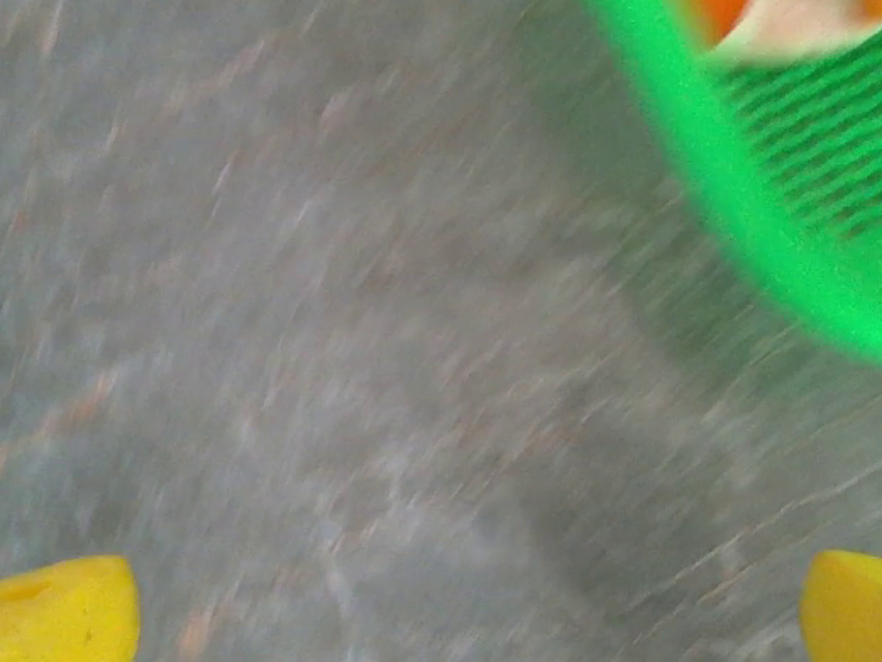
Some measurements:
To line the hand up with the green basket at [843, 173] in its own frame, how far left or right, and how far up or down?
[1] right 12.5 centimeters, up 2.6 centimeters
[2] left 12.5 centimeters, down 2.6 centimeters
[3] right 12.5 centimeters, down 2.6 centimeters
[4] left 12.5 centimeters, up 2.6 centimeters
[1]
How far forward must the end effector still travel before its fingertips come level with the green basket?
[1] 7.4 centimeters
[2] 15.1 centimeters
[2]
